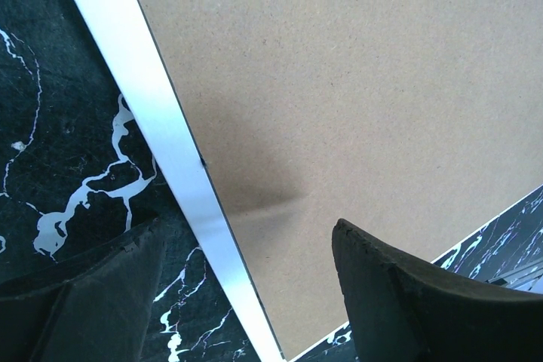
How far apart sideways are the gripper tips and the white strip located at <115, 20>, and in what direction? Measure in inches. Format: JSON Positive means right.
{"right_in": -1.6}
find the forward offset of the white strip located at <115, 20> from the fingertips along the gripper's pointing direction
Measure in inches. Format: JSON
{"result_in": 0.8}
